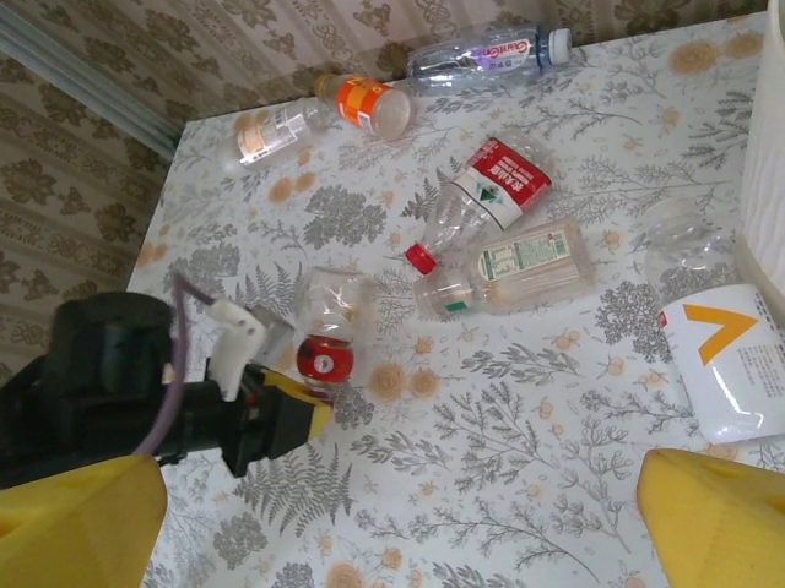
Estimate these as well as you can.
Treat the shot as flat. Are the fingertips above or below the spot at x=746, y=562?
above
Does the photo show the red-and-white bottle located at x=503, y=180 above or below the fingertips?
above
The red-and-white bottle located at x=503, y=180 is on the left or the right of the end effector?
right
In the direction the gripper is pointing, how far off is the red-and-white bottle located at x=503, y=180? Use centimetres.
40.2cm
